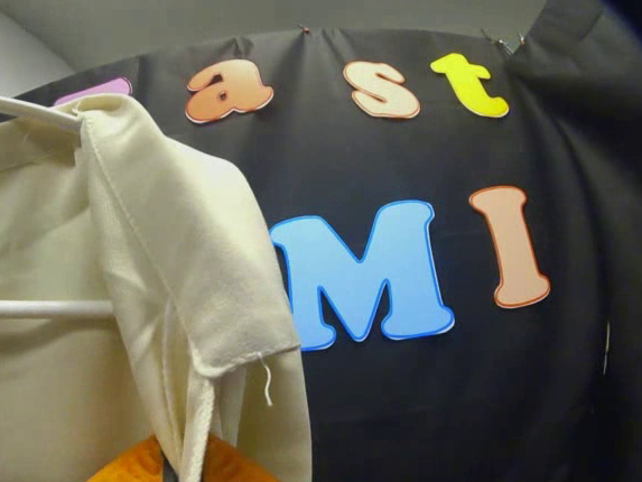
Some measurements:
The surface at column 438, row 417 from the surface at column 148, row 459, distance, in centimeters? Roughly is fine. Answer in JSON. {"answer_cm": 64}
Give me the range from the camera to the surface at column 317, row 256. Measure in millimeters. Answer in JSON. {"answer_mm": 666}
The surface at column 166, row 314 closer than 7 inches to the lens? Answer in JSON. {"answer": true}
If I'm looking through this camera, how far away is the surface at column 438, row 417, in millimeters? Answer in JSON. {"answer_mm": 577}
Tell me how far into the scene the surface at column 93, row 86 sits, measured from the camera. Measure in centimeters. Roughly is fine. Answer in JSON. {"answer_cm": 82}
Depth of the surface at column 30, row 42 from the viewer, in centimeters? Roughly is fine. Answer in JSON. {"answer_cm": 148}
